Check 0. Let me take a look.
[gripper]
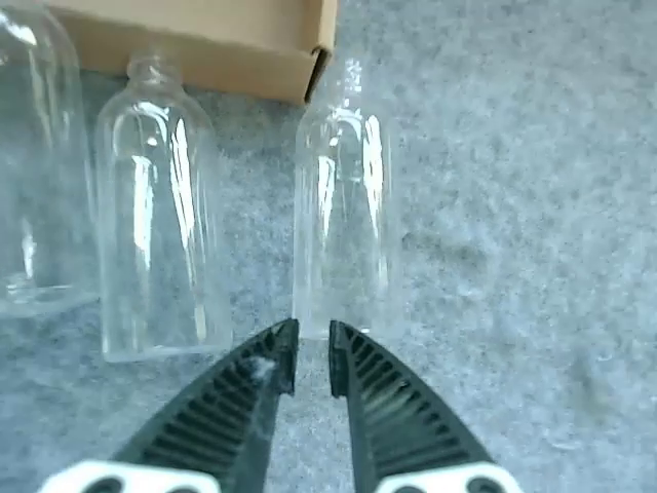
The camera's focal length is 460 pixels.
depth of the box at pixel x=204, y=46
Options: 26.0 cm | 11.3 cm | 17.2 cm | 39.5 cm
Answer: 17.2 cm
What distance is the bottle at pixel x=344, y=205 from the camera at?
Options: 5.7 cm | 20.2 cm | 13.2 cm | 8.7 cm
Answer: 20.2 cm
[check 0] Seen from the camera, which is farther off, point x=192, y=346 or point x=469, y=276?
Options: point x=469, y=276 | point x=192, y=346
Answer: point x=469, y=276
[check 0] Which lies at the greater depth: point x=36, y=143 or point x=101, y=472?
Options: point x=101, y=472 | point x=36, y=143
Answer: point x=36, y=143
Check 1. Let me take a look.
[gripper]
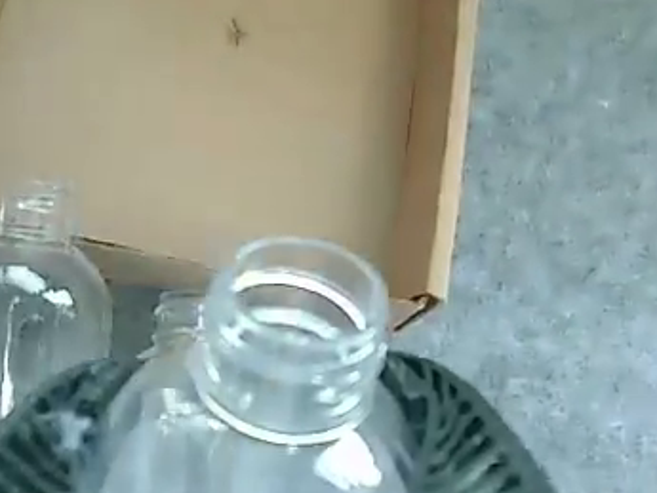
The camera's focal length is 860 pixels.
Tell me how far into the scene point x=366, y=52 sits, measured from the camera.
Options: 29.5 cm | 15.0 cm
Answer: 29.5 cm
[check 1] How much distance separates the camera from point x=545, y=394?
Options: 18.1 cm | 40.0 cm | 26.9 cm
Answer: 26.9 cm
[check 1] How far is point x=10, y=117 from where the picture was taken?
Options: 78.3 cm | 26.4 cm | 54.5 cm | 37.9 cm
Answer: 26.4 cm
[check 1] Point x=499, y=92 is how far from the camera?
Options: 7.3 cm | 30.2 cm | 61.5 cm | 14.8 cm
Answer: 30.2 cm
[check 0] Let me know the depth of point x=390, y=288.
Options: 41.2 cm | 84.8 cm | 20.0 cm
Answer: 20.0 cm
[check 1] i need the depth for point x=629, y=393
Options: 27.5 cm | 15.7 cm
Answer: 27.5 cm
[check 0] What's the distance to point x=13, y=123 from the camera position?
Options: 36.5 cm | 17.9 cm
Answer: 17.9 cm
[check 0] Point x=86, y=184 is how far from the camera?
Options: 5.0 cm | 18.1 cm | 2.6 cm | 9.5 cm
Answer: 18.1 cm
